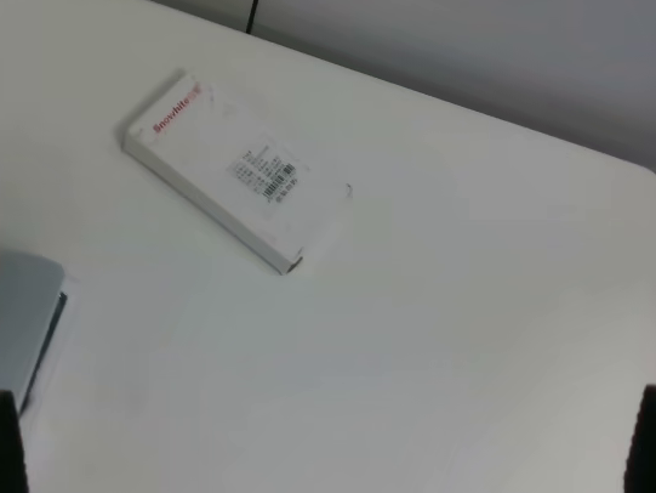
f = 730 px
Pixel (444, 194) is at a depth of 59.3 cm.
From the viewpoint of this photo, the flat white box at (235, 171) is 51.7 cm away.
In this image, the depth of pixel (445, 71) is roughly 64.2 cm.
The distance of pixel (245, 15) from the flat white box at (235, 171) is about 17.1 cm.
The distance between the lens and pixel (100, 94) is 54.3 cm.
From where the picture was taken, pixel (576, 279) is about 59.9 cm away.
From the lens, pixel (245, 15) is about 61.5 cm away.
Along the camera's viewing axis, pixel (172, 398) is 47.9 cm out.
